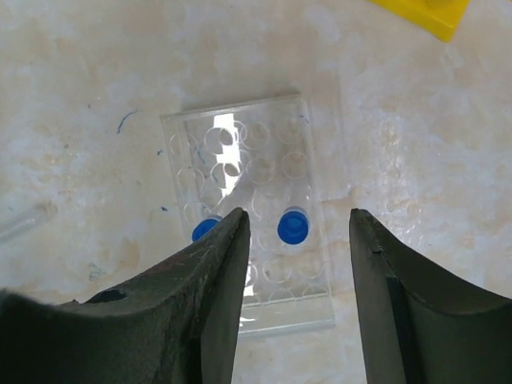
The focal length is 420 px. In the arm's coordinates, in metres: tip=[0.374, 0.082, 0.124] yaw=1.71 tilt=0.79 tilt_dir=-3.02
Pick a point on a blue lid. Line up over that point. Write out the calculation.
Blue lid: at (293, 225)
Going straight down, the gripper lands at: (302, 178)
Offset right in the picture ~ -0.003 m
Offset up in the picture ~ -0.010 m
Picture right, in the arm's axes = (cos(yaw), sin(yaw)) = (cos(1.71), sin(1.71)) = (-0.139, 0.990)
Picture up, in the arm's axes = (-sin(yaw), cos(yaw)) = (-0.990, -0.139)
Move = offset right * picture right + offset up * picture up = -0.003 * (-0.139, 0.990) + (-0.010) * (-0.990, -0.139) = (0.010, -0.002) m
Target = tip + move = (0.374, 0.082) + (0.010, -0.002) = (0.384, 0.080) m
Distance to move = sqrt(0.010**2 + (-0.002)**2) = 0.010 m
Lined up to begin with (within 0.02 m)? 0.010 < 0.02, so yes
